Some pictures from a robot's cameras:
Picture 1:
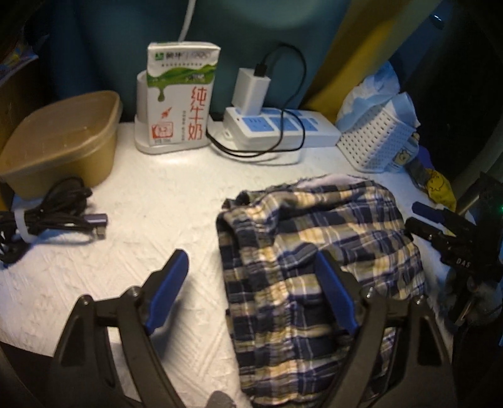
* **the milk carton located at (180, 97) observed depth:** 6.1in.
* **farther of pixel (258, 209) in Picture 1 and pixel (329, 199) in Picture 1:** Pixel (329, 199) in Picture 1.
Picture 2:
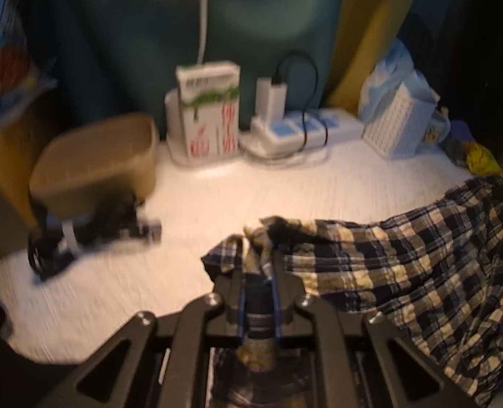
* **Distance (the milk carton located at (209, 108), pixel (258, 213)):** 4.9in.
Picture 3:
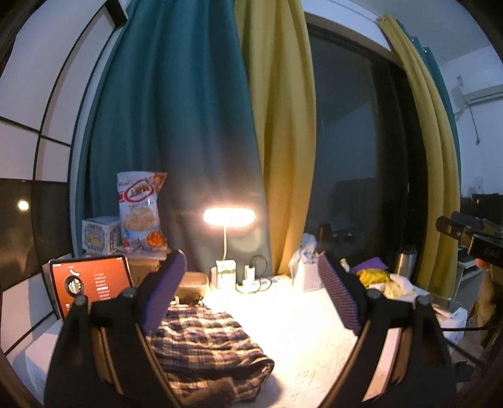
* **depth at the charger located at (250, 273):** 27.3in.
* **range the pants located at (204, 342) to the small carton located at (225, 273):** 12.4in.
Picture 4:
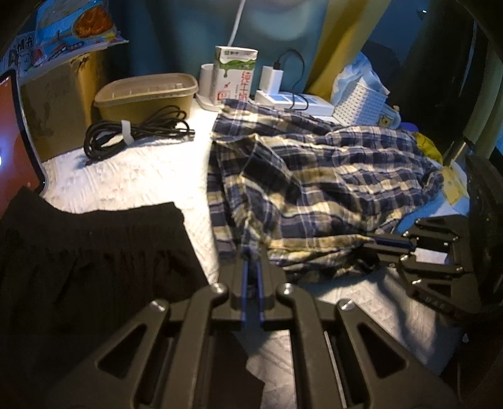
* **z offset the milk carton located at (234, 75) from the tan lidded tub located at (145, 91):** 2.4in.
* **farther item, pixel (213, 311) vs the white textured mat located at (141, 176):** The white textured mat located at (141, 176).
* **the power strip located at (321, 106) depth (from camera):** 14.8in.
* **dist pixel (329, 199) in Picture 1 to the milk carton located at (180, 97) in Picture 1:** 6.3in.
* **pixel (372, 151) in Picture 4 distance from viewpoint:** 10.0in.
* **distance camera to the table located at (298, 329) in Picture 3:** 16.9in.
